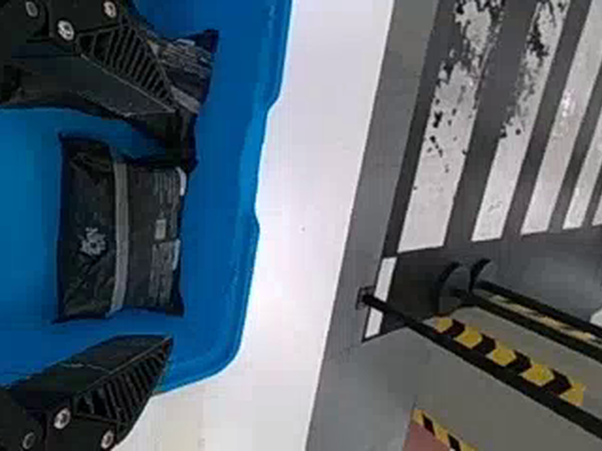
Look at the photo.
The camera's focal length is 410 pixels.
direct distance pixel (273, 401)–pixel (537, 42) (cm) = 248
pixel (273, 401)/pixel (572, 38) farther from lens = pixel (572, 38)
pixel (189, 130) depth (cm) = 29
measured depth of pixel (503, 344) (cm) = 217
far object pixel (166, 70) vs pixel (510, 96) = pixel (510, 96)
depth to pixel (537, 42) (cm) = 217
